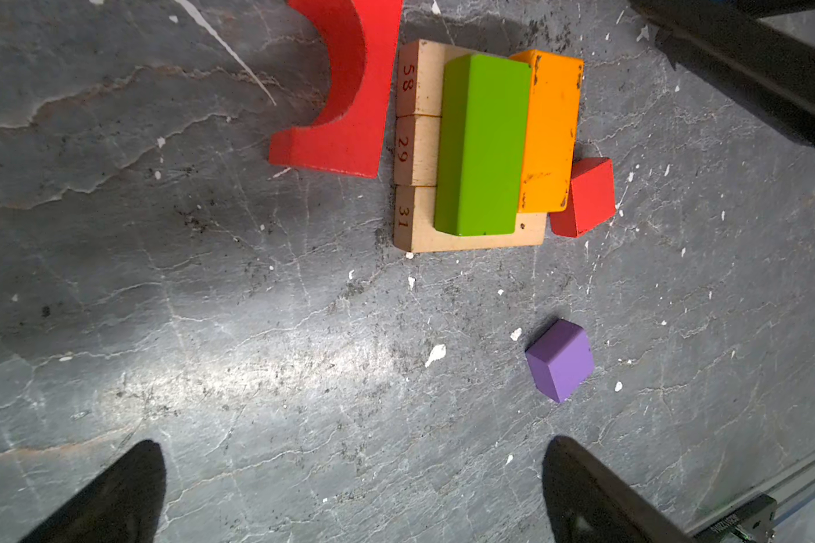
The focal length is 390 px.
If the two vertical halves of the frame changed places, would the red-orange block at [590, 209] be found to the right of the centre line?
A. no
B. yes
A

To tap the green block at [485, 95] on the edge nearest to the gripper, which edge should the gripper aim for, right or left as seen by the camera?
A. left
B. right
A

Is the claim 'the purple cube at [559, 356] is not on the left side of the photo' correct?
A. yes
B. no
A

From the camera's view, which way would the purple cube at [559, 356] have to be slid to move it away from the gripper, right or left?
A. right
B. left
A

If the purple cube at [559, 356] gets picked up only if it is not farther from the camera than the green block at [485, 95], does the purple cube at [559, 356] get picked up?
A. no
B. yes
A

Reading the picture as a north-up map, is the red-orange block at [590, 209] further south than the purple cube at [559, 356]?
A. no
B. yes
A

